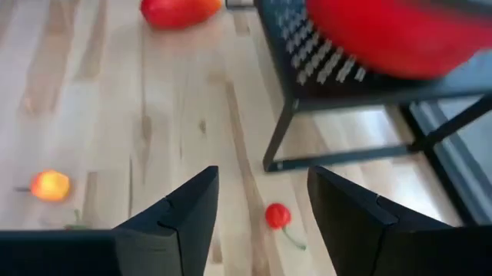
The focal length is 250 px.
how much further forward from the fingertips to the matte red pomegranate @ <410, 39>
Around 55 millimetres to go.
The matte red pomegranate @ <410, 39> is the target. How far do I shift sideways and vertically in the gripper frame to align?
It's 83 millimetres right and 58 millimetres up.
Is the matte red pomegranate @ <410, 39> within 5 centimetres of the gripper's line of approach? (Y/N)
N
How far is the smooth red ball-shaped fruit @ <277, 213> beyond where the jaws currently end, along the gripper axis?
About 108 millimetres along the axis.
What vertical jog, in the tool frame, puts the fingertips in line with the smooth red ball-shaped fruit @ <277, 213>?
Move 101 millimetres down.
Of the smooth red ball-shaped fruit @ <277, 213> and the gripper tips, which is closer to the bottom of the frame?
The smooth red ball-shaped fruit @ <277, 213> is nearer the bottom of the frame than the gripper tips.
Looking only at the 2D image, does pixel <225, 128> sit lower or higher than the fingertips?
In the 2D image, pixel <225, 128> appears higher than the fingertips.
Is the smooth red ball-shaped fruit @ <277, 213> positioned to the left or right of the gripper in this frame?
Confirmed: right.
